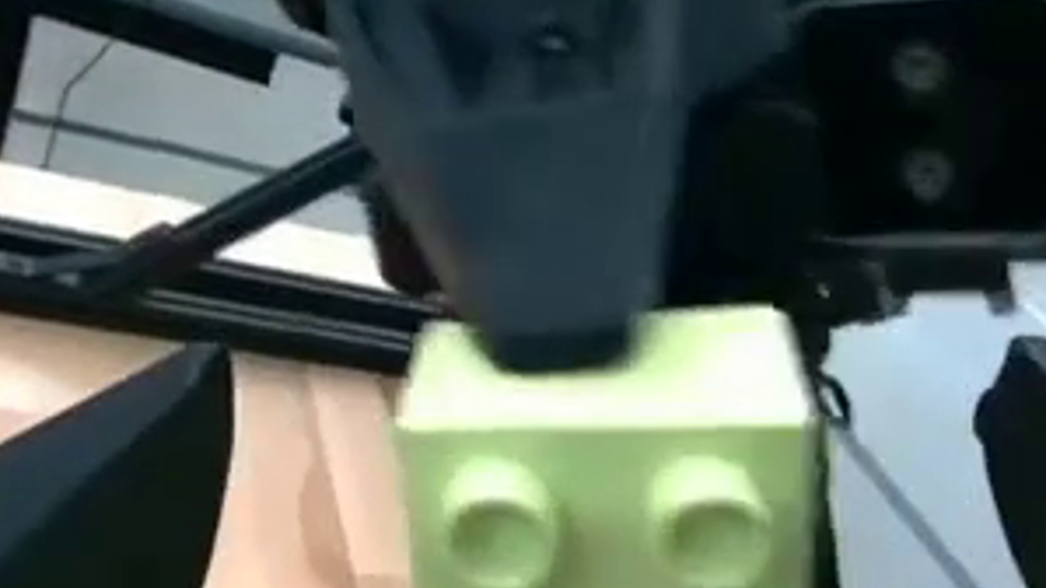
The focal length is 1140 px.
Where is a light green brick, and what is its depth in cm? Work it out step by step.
Position in the image: (613, 491)
Opposite edges: (409, 535), (811, 528)
Apparent size = sqrt((811 - 409)^2 + (535 - 528)^2) = 402 px
True size ≈ 3.3 cm
Distance = focal length * true size / apparent size = 1140 * 3.3 / 402 = 9.4 cm
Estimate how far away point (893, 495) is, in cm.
273.7
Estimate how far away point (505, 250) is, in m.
0.103
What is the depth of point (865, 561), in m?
2.424
